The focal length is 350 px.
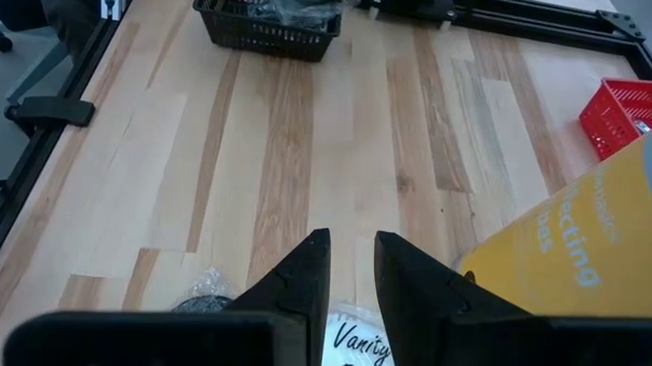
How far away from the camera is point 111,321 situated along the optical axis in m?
0.03

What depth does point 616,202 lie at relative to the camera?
0.542 ft

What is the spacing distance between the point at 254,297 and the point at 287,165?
11.14 inches

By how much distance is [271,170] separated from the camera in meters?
0.34

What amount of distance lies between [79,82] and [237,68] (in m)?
0.16

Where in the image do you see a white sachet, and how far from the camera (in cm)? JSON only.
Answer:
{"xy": [354, 339], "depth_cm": 25.0}

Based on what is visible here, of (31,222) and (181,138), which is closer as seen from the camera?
(31,222)

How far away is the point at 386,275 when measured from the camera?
90 mm

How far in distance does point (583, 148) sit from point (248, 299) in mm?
501

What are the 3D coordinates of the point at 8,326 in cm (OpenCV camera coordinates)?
(-21.8, 9.8, 23.5)

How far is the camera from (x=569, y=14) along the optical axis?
55.9 cm

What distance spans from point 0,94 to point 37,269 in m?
1.43

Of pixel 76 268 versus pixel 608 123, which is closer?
pixel 76 268

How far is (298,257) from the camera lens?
8.2 cm

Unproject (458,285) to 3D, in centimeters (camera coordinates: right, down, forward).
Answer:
(2.6, 2.0, 6.9)

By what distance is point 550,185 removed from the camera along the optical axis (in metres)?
0.39

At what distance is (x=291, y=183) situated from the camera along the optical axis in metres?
0.33

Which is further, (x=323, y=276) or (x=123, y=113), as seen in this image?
(x=123, y=113)
